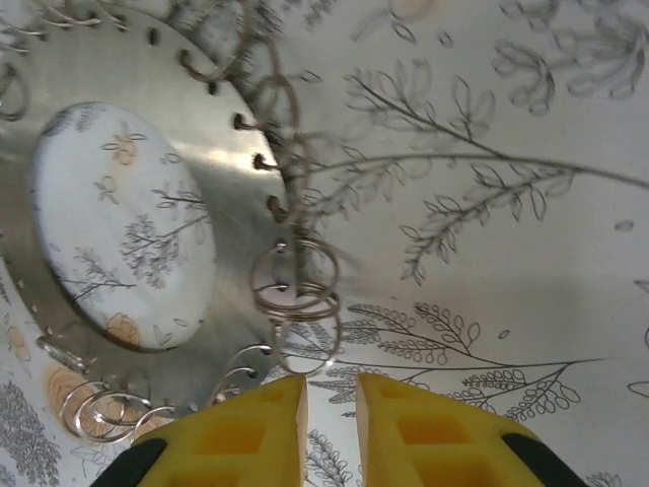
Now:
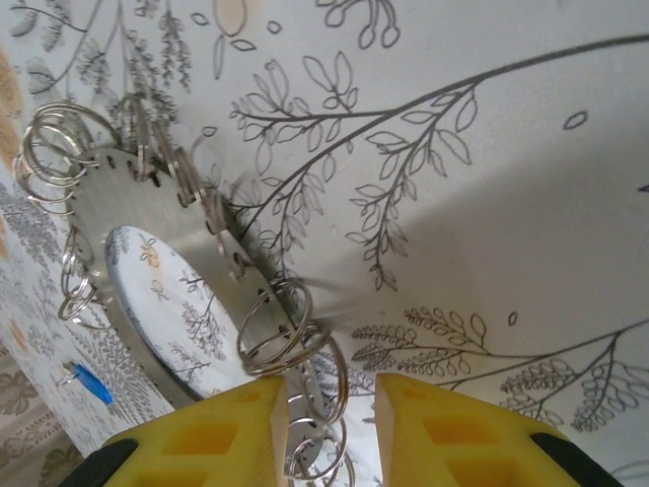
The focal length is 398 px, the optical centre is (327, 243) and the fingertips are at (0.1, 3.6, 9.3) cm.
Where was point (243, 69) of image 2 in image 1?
[390, 50]
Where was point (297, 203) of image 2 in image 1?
[368, 182]
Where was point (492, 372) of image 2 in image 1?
[463, 368]
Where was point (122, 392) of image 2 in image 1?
out of view
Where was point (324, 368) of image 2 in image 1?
[295, 328]
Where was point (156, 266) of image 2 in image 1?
[124, 163]
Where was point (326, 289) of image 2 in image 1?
[346, 261]
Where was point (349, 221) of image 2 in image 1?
[411, 217]
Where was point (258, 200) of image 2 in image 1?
[324, 160]
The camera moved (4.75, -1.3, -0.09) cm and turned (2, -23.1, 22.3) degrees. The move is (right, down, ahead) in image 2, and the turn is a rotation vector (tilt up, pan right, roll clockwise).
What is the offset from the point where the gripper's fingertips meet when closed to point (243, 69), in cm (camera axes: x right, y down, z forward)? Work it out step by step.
Match in image 1: (390, 50)
Lens distortion: small
Corrected for the turn = (390, 50) rotated by (-2, 23.1, -22.3) degrees = (478, 3)
Disparity in x = 478 - 243 = 235 px
Pixels from centre = 478 - 327 = 151 px
Depth = (focal length × move right - pixels from centre × move ahead) / disparity = (398 × 4.75 - 151 × (-0.09)) / 235 = (1890.5 - (-13.59)) / 235 = 1904.09 / 235 = 8.1 cm
Right of the camera = (x - centre x) × depth / focal length = (243 - 327) × 8.1 / 398 = -1.7 cm
Down from the camera = (y - centre y) × depth / focal length = (69 - 243) × 8.1 / 398 = -3.5 cm
From the fingertips = (right, down, depth) - fingertips = (-1.7, -3.5, 8.1) - (0.1, 3.6, 9.3) = (-1.8, -7.1, -1.2) cm
Between the fingers? no
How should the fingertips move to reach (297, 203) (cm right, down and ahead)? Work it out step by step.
Match in image 1: (368, 182)
Lens distortion: small
Corrected for the turn = (368, 182) rotated by (-2, 23.1, -22.3) degrees = (513, 144)
Disparity in x = 513 - 297 = 216 px
Pixels from centre = 513 - 327 = 186 px
Depth = (focal length × move right - pixels from centre × move ahead) / disparity = (398 × 4.75 - 186 × (-0.09)) / 216 = (1890.5 - (-16.74)) / 216 = 1907.24 / 216 = 8.8 cm
Right of the camera = (x - centre x) × depth / focal length = (297 - 327) × 8.8 / 398 = -0.7 cm
Down from the camera = (y - centre y) × depth / focal length = (203 - 243) × 8.8 / 398 = -0.9 cm
From the fingertips = (right, down, depth) - fingertips = (-0.7, -0.9, 8.8) - (0.1, 3.6, 9.3) = (-0.8, -4.5, -0.5) cm
Between the fingers? no
